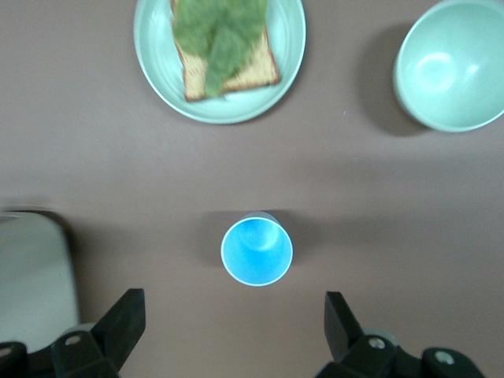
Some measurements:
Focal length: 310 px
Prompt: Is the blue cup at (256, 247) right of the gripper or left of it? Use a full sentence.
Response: With respect to the fingers, the blue cup at (256, 247) is located on the right.

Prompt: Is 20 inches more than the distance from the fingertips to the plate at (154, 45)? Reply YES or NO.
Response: YES

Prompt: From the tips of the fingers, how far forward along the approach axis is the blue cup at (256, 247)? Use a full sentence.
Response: Measured along the approach axis, the fingertips are short of the blue cup at (256, 247) by 24.7 centimetres.

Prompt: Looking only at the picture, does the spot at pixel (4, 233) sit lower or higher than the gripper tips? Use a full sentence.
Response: The spot at pixel (4, 233) is higher in the picture.

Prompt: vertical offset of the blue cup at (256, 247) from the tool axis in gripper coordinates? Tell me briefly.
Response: Shift 3.4 centimetres down.

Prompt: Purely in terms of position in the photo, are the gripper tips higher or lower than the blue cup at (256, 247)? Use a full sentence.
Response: In the photo, the gripper tips appear lower than the blue cup at (256, 247).

